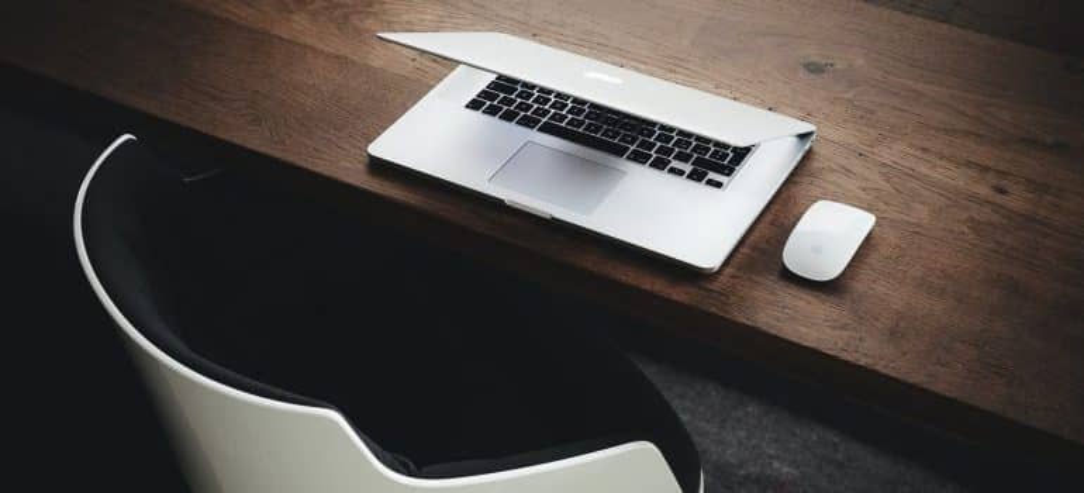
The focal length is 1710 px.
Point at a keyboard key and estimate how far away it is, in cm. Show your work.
Position in the image: (583, 138)
Edges: (539, 126), (627, 151)
Span in the image = sqrt((627 - 539)^2 + (151 - 126)^2) = 91 px
Physical span: about 8.5 cm
Depth = focal length * physical span / span in the image = 1710 * 8.5 / 91 = 159.7 cm
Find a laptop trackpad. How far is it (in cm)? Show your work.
Position in the image: (558, 178)
Edges: (499, 169), (614, 186)
Span in the image = sqrt((614 - 499)^2 + (186 - 169)^2) = 116 px
Physical span: about 10.6 cm
Depth = focal length * physical span / span in the image = 1710 * 10.6 / 116 = 156.3 cm
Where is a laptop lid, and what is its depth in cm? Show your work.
Position in the image: (606, 83)
Edges: (382, 33), (813, 130)
Span in the image = sqrt((813 - 382)^2 + (130 - 33)^2) = 442 px
Physical span: about 39.2 cm
Depth = focal length * physical span / span in the image = 1710 * 39.2 / 442 = 151.7 cm
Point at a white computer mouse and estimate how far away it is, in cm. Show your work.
Position in the image: (827, 240)
Edges: (790, 271), (863, 210)
Span in the image = sqrt((863 - 790)^2 + (271 - 210)^2) = 95 px
Physical span: about 8.2 cm
Depth = focal length * physical span / span in the image = 1710 * 8.2 / 95 = 147.6 cm
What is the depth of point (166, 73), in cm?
170.2
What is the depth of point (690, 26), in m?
1.777
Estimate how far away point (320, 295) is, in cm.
170.0
